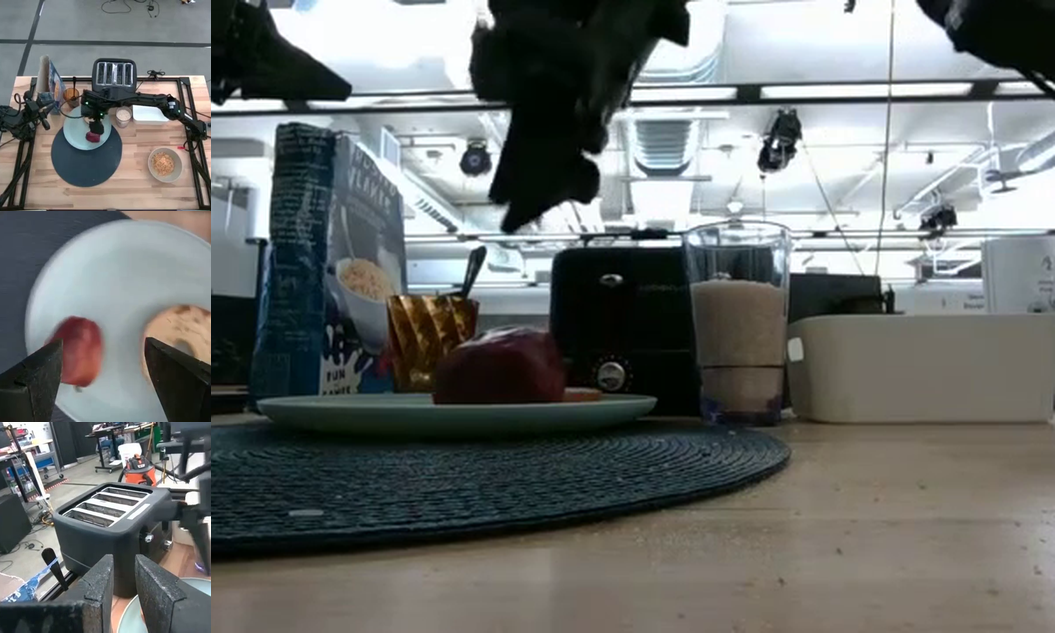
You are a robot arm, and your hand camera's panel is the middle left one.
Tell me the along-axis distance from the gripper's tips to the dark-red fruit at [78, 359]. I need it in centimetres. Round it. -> around 7 cm
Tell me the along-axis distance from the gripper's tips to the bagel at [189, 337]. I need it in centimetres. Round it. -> around 9 cm
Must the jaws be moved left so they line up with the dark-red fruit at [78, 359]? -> yes
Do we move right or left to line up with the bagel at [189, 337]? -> right
